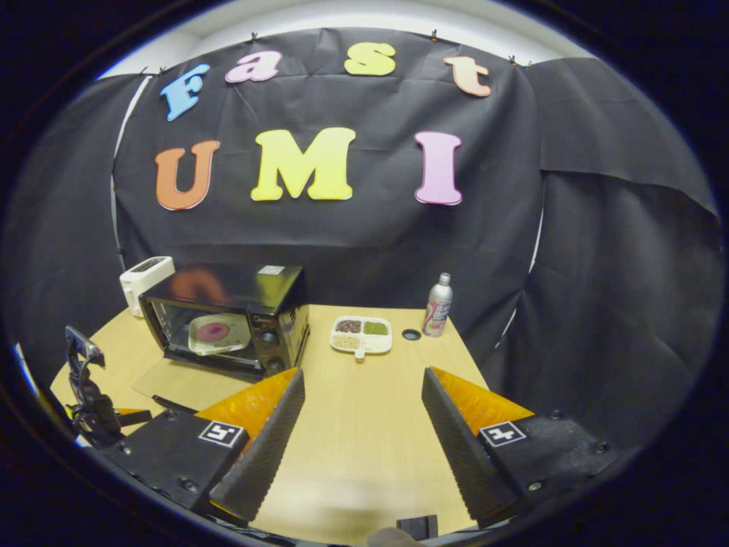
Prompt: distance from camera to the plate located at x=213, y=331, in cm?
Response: About 48.9 cm

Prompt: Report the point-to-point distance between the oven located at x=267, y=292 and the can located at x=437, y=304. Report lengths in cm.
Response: About 41.7 cm

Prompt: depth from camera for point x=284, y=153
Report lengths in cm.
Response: About 70.0 cm

